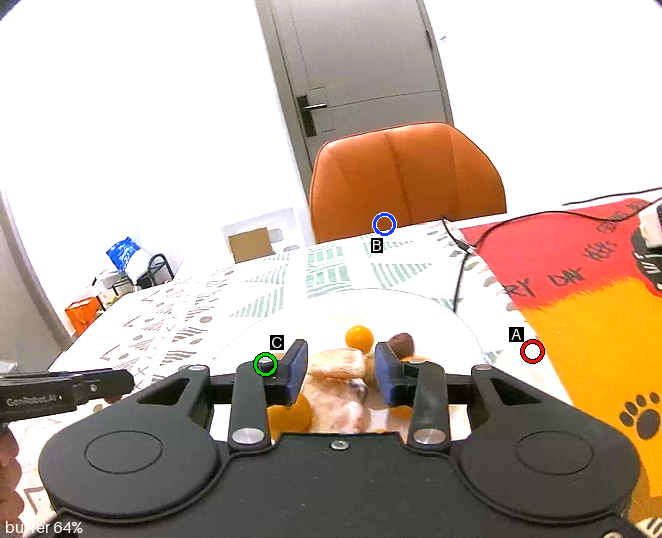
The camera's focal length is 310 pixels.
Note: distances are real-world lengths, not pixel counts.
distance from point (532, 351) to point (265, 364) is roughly 19 centimeters
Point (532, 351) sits 19 centimeters from the camera.
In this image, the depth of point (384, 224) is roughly 72 centimeters.
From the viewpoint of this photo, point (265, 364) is 10 centimeters away.
